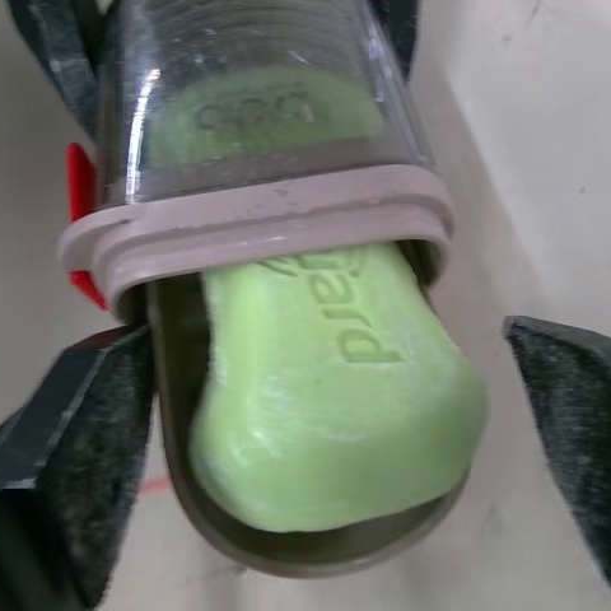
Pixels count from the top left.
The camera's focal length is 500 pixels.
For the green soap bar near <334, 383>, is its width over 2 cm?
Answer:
yes
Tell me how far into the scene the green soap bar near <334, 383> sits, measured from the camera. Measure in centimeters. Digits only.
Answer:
7.3
